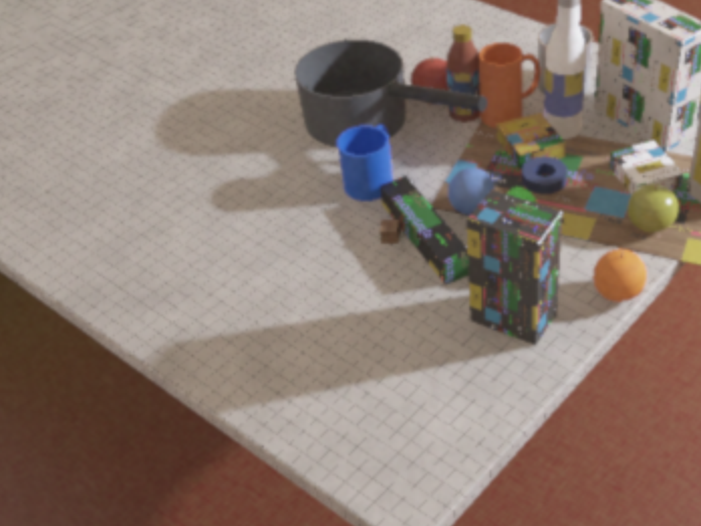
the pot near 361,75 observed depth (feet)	5
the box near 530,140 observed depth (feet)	5
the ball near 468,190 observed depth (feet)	4
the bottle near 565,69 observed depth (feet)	5
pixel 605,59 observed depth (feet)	5
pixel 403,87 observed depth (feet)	5
